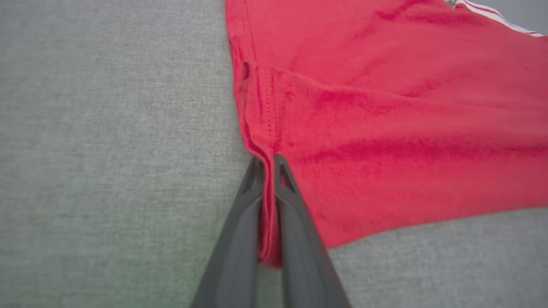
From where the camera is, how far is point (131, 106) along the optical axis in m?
0.110

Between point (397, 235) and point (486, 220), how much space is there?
0.193 feet

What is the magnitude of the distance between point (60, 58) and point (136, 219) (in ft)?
0.374

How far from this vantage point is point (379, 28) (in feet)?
0.581

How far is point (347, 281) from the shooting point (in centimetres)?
8.9

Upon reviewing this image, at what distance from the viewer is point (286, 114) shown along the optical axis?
0.382 feet

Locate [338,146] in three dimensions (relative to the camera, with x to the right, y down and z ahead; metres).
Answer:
(0.034, -0.001, 0.111)

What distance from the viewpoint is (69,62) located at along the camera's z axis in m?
0.119

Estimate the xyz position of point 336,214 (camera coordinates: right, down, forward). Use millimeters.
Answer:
(29, 31, 97)

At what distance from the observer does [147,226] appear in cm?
8.7

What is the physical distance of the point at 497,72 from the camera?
6.59 inches

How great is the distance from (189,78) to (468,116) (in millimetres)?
176

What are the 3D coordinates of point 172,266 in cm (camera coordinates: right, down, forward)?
(-4.1, 4.8, 8.3)

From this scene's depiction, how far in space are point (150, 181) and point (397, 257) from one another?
119 millimetres

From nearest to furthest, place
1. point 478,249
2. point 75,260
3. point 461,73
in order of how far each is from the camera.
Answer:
point 75,260 → point 478,249 → point 461,73

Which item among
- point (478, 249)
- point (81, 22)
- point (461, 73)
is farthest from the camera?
point (461, 73)

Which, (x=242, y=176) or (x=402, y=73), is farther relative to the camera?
(x=402, y=73)

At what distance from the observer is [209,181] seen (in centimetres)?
9.8

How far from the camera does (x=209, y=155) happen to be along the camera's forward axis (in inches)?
4.07

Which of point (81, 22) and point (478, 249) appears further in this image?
point (81, 22)

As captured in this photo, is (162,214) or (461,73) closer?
(162,214)

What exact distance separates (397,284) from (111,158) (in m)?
0.143

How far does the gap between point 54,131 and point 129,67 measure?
0.052 metres
